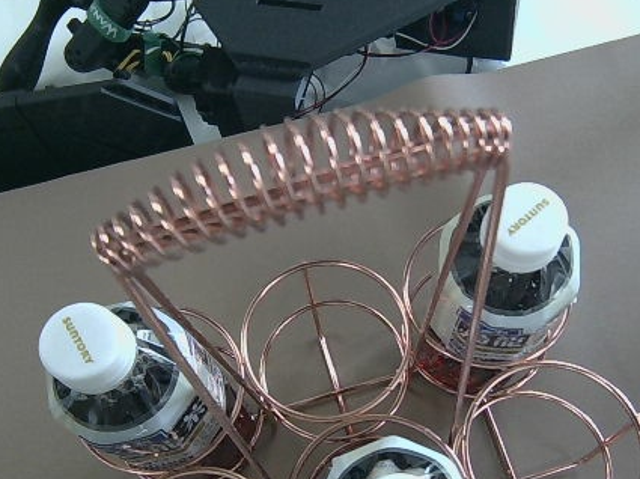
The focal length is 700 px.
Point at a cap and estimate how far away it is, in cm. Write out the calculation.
Pixel: (86, 345)
Endpoints: (53, 315), (120, 382)
Apparent span = sqrt((120 - 53)^2 + (382 - 315)^2) = 95 px
True span ≈ 3.4 cm
Depth = focal length * true span / apparent span = 700 * 3.4 / 95 = 25.1 cm
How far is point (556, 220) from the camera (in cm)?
25.9
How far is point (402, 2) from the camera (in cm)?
54.1
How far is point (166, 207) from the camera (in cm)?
14.6
